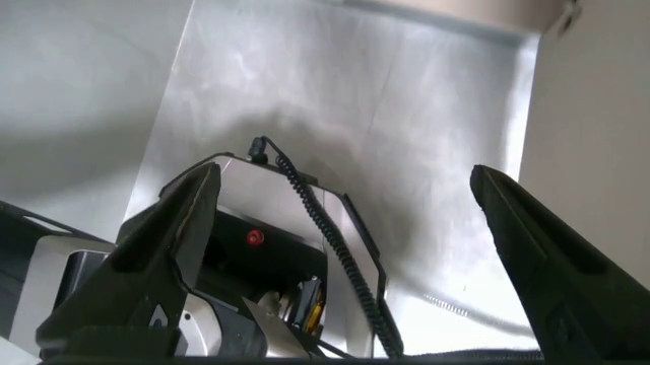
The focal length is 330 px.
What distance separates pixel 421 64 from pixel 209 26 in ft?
1.734

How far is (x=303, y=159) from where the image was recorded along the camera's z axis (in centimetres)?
79.0

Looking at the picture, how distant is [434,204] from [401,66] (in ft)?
1.015

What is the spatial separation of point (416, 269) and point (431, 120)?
1.080 ft

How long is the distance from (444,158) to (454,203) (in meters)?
0.099

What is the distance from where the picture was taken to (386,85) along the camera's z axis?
73.3 cm

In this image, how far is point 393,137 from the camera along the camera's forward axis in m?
0.743

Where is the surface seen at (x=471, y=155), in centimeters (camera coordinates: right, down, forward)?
(30.9, -5.6, 70.0)

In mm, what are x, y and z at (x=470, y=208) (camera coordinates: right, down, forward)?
(308, 55, 702)

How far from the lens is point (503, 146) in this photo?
683 millimetres

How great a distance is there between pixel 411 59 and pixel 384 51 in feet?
0.203

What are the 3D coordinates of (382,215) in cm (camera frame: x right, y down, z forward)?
(12.8, 7.5, 74.7)

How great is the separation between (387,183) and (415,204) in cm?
7.8

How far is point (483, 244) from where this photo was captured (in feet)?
2.275

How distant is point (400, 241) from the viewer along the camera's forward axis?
0.738 metres

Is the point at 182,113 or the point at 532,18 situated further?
the point at 182,113

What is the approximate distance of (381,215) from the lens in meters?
0.747

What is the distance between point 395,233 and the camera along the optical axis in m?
0.740

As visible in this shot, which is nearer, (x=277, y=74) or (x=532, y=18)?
(x=532, y=18)

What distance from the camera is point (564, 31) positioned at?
19.72 inches
